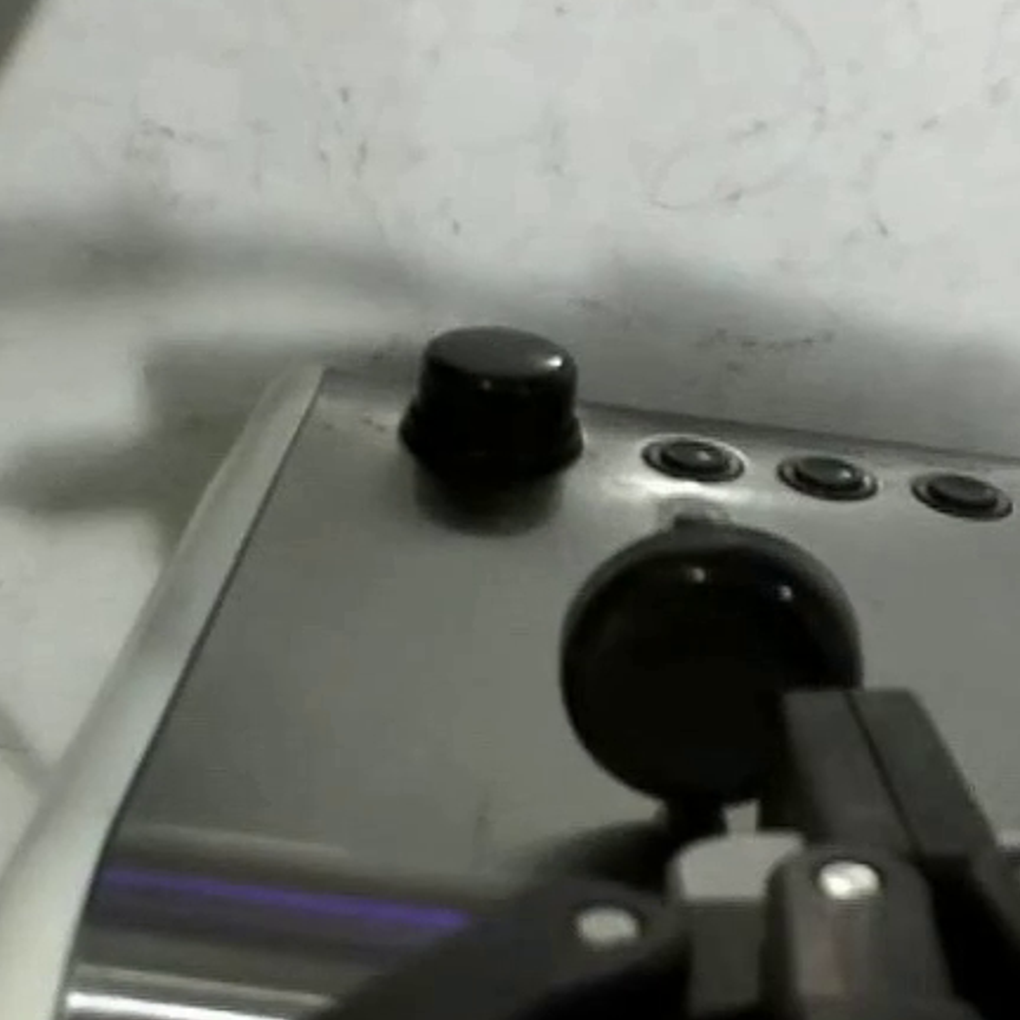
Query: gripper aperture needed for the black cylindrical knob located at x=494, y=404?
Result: about 0.027 meters
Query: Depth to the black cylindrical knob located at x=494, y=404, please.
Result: about 0.267 meters
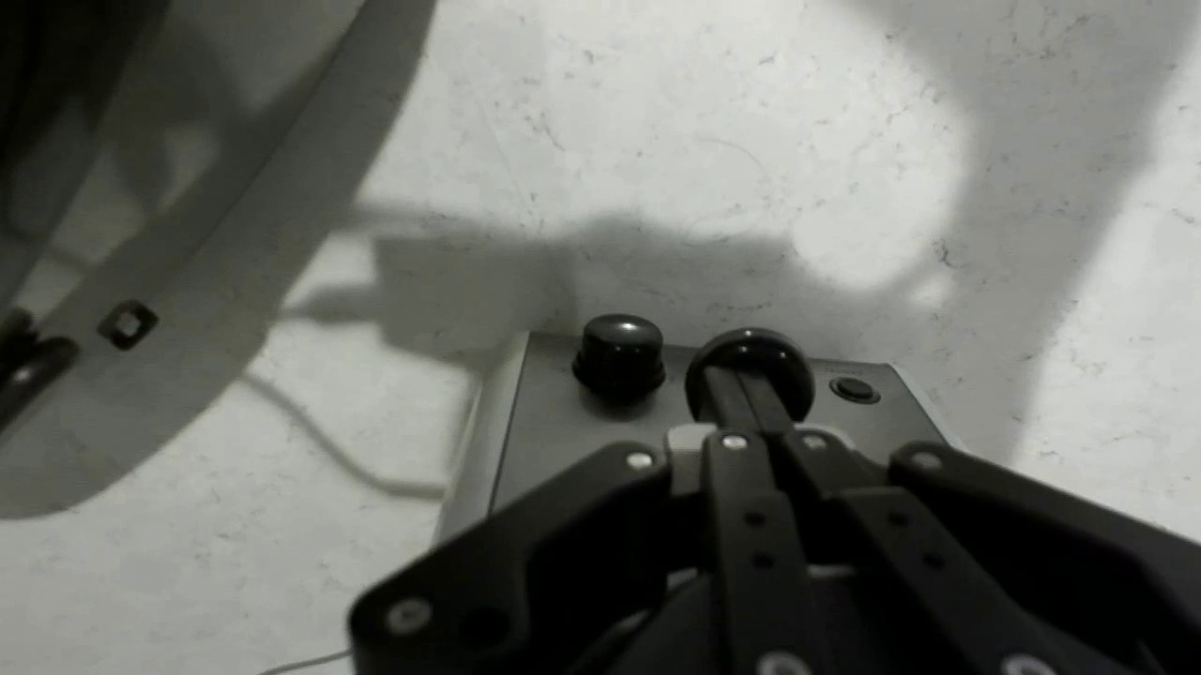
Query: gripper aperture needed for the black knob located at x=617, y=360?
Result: about 0.028 meters
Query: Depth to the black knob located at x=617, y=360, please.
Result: about 0.206 meters
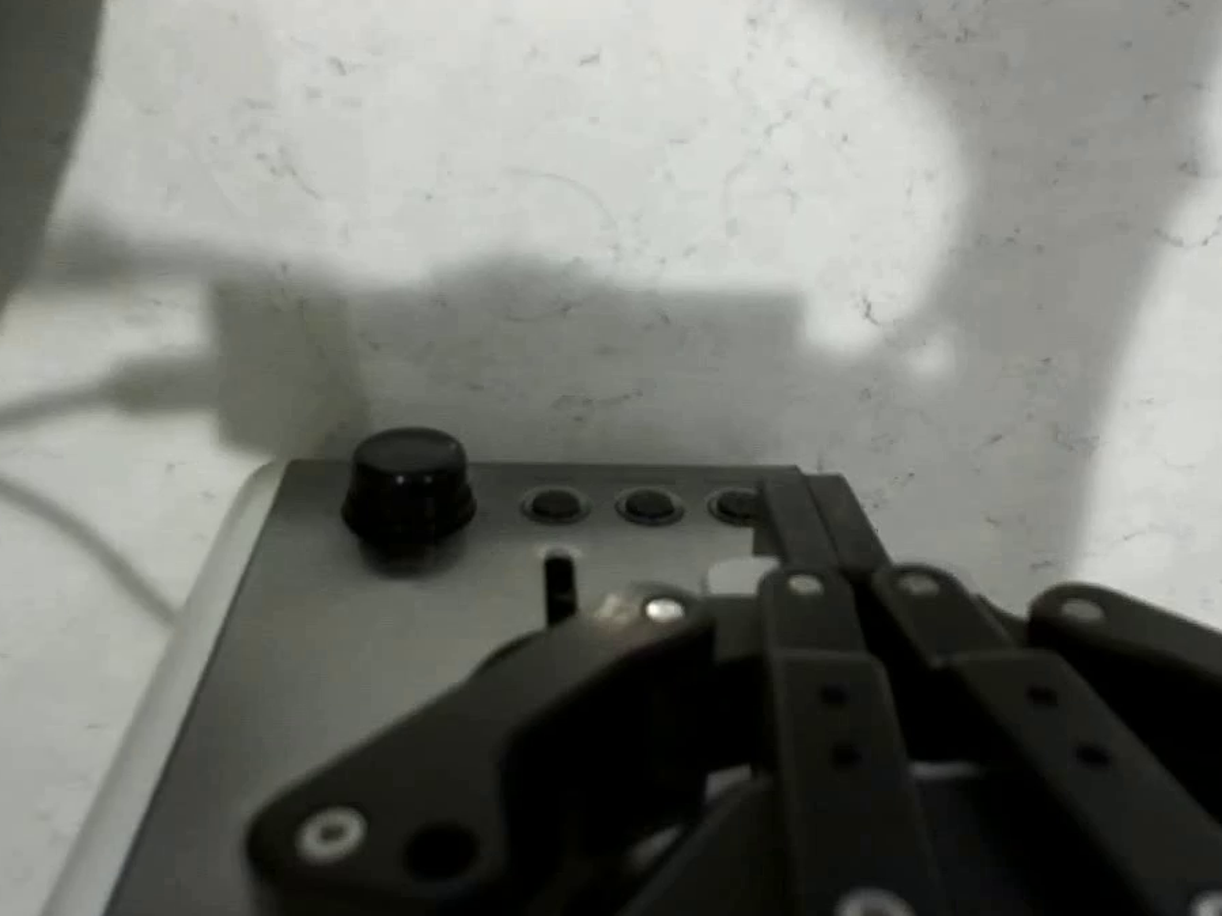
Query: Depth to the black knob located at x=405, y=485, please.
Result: about 0.212 meters
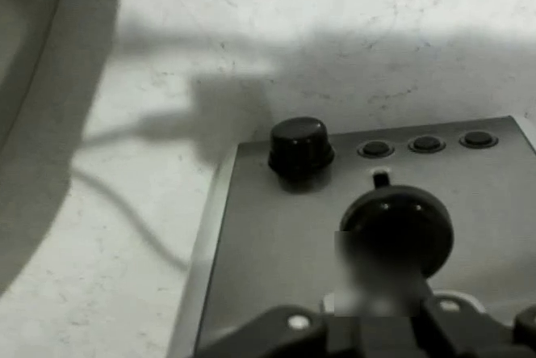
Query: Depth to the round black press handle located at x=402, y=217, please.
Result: about 0.167 meters
